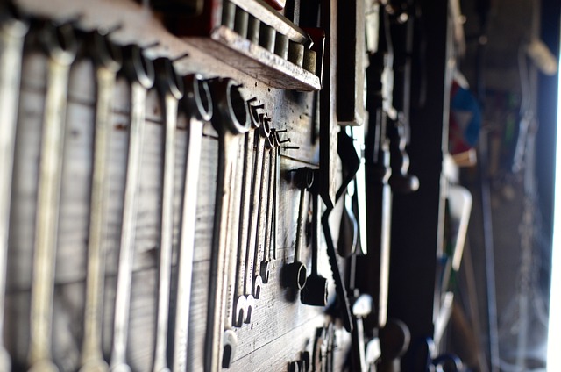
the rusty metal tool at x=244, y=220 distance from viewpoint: 78 cm.
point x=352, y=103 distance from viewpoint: 93 cm.
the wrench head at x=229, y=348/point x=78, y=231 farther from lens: The wrench head at x=229, y=348.
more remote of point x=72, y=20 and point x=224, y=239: Point x=224, y=239.
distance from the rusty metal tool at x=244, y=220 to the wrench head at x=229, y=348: 11 cm.
